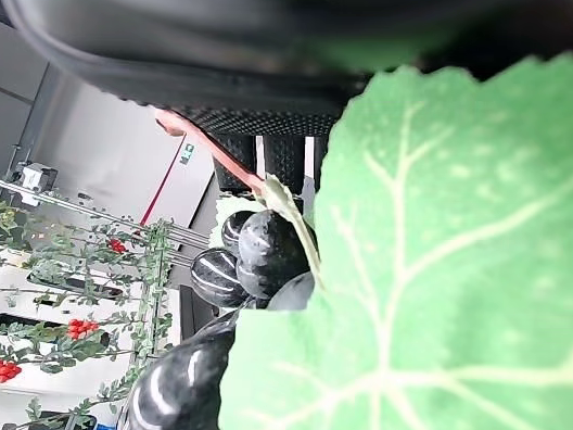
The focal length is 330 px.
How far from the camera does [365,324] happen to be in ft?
0.165

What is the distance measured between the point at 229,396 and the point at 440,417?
3.7 cm

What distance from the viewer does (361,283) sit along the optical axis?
2.08 inches

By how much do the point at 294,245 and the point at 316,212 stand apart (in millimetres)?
26

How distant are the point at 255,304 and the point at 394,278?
51 millimetres

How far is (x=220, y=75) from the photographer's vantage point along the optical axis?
5.9 centimetres

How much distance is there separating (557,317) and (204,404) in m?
0.071

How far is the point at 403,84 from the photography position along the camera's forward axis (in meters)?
0.054

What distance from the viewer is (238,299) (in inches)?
3.95

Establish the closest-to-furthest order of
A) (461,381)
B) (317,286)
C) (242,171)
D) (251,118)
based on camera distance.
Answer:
(461,381) → (317,286) → (251,118) → (242,171)

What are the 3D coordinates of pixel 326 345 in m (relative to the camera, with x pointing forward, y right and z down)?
(0.053, 0.007, 0.022)

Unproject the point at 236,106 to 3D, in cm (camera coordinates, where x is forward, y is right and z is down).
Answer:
(6.7, -1.0, -2.1)

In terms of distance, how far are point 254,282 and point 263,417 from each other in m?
0.036

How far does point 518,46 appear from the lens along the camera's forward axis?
49 millimetres

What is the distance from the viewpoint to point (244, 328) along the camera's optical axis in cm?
6.4

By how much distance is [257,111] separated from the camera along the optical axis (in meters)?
0.068

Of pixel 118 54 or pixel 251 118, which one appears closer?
pixel 118 54

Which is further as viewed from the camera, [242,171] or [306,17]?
[242,171]

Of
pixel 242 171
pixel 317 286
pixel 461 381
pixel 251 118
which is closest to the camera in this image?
pixel 461 381

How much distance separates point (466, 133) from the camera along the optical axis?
47mm

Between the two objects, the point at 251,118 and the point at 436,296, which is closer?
the point at 436,296

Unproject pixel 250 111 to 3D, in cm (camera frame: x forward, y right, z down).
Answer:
(6.9, -0.7, -2.1)
